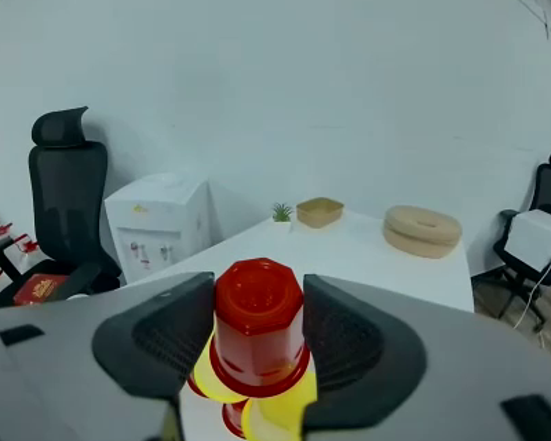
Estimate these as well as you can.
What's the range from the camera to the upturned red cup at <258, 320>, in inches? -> Maybe 3.8 inches.
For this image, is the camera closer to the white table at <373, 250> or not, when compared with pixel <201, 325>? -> no
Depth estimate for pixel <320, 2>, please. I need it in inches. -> Its depth is about 21.5 inches.
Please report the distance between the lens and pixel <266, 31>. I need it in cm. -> Approximately 59.9 centimeters.
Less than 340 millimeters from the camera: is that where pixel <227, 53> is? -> no
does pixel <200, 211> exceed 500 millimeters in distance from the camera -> yes
